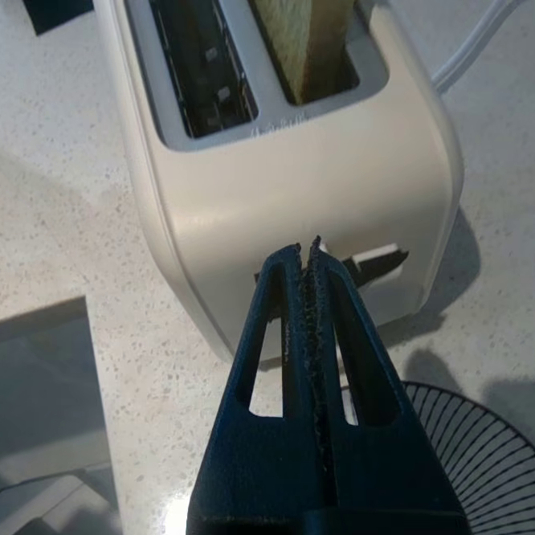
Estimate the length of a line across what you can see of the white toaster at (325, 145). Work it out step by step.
Physical size ≈ 12.1 cm
Edge pixels: (132, 185), (448, 120)
Apparent size = √((448 − 132)² + (185 − 120)²) = 323 px
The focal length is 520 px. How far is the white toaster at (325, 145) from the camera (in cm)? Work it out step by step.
Depth = focal length × physical size ÷ apparent size = 520 × 12.1 ÷ 323 = 19.5 cm
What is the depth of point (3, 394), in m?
1.257
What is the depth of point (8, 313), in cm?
37.2
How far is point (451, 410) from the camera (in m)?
0.293
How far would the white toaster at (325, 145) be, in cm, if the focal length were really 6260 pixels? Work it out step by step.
Depth = focal length × physical size ÷ apparent size = 6260 × 12.1 ÷ 323 = 234.5 cm
